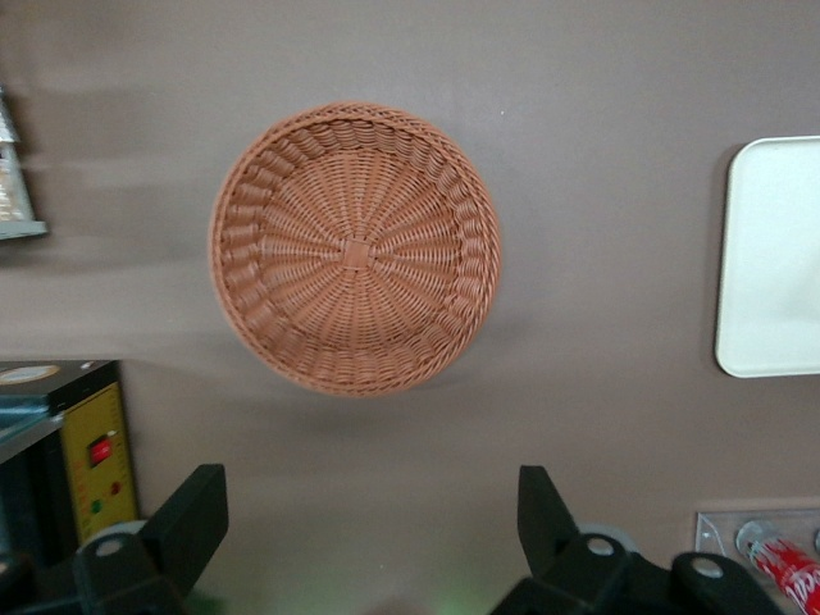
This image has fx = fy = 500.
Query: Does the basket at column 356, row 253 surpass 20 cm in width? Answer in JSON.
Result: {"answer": true}
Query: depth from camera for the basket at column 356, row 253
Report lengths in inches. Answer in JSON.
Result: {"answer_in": 21.4}
